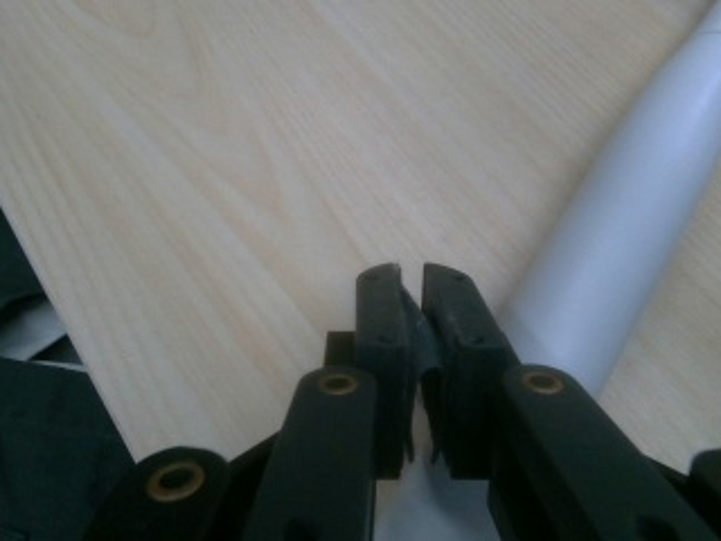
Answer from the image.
the depth at the slim white-grey wand seen at x=634, y=215?
1. 0.164 meters
2. 0.116 meters
2
Find the distance between the surface at x=167, y=438 and the camera.
1. 0.057 meters
2. 0.013 meters
3. 0.028 meters
4. 0.117 meters
4
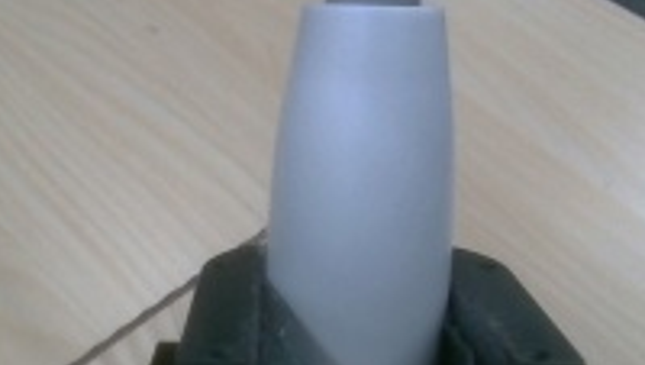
the depth at the surface at x=140, y=30?
1. 0.579 meters
2. 0.372 meters
2
Find the distance between the toothbrush seen at x=359, y=192 and the camera.
1. 0.083 meters
2. 0.138 meters
3. 0.050 meters
1
